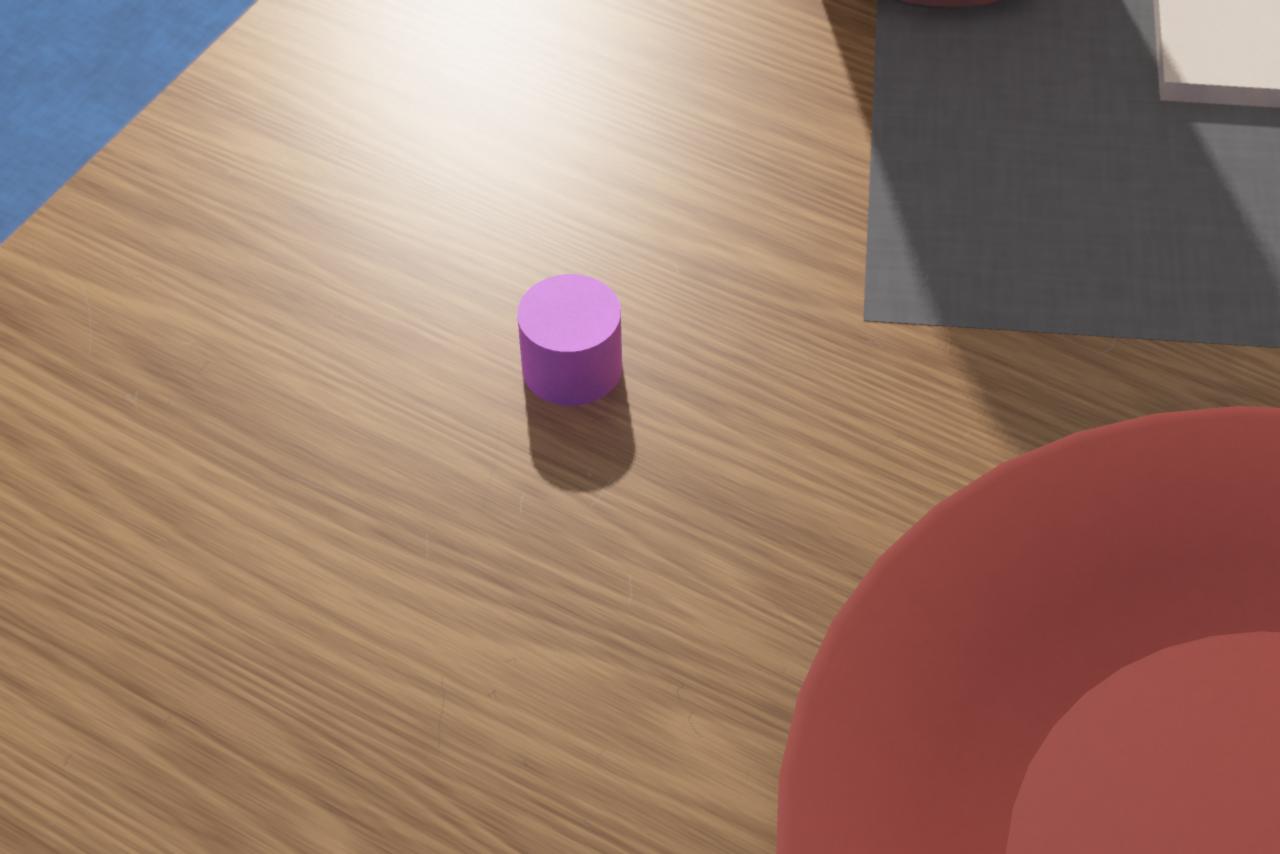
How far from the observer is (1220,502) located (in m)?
0.473

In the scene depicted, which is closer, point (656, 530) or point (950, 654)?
point (950, 654)

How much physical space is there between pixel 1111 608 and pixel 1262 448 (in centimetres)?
5.2

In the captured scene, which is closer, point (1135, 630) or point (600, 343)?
point (1135, 630)

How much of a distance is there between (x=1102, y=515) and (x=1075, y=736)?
5.1 centimetres

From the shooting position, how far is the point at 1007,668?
17.90 inches

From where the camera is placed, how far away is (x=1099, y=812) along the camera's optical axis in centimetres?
43.9

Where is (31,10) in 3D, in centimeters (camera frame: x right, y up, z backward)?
(-47.8, 32.7, -166.9)

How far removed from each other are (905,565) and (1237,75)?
0.655ft

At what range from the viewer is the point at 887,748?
0.436 m

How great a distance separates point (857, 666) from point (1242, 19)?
0.248m

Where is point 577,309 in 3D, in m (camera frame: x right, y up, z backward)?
(-0.015, 0.028, -0.505)

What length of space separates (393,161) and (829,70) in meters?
0.123

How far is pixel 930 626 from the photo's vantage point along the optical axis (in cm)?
45.2

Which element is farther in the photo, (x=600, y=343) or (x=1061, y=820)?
(x=600, y=343)

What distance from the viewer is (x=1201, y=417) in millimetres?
477

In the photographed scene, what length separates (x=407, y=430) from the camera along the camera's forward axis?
509 mm

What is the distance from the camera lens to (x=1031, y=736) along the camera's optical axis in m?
0.449

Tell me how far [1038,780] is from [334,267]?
0.221 m

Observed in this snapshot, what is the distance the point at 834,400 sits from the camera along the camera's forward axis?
20.19 inches

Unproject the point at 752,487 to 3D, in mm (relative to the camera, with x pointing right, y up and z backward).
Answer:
(26, -14, -497)
